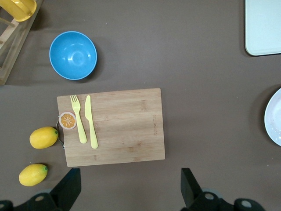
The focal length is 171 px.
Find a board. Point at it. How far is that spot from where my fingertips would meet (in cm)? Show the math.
Where the fingertips would meet: pixel (131, 171), depth ~ 16.4 cm
Board: pixel (114, 127), depth ~ 55.2 cm
Forward = object depth - fingertip depth = 55.2 - 16.4 = 38.8 cm
Right of the fingertips ~ -7.9 cm
Down from the fingertips ~ 0.3 cm
Distance = sqrt(forward**2 + right**2 + down**2) = sqrt(38.8**2 + (-7.9)**2 + 0.3**2) = 39.6 cm
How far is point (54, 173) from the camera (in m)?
0.583
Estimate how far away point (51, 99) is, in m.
0.549
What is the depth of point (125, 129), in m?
0.554
